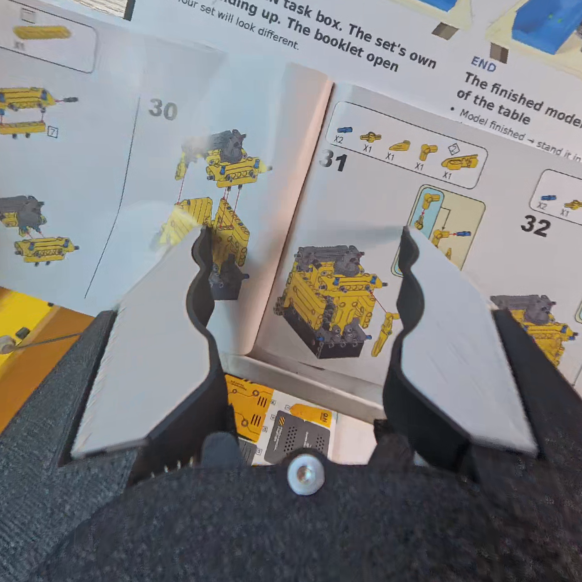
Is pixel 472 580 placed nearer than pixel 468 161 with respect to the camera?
Yes

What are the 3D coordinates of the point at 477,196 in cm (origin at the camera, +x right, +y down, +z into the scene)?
(8.2, -4.2, 13.8)

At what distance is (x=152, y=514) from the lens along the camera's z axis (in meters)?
0.05

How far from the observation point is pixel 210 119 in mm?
139

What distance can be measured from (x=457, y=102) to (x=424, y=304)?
9.9cm

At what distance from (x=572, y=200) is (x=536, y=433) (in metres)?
0.12

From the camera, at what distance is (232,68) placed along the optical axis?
13.5cm

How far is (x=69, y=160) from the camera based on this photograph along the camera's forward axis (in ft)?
0.48

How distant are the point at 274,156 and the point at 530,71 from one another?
0.11 meters

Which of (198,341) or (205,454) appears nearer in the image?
(205,454)

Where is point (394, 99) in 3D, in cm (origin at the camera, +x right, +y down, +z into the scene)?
(4.5, -8.3, 13.3)

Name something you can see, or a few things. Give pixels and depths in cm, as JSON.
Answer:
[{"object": "booklet", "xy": [213, 126], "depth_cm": 14.0}]

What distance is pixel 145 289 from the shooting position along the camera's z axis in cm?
9.8

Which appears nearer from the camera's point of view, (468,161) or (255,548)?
(255,548)

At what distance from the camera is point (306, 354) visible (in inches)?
6.51

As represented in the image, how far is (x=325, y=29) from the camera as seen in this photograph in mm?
130

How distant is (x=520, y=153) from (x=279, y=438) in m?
0.27

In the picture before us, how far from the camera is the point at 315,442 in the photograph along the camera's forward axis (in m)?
0.30
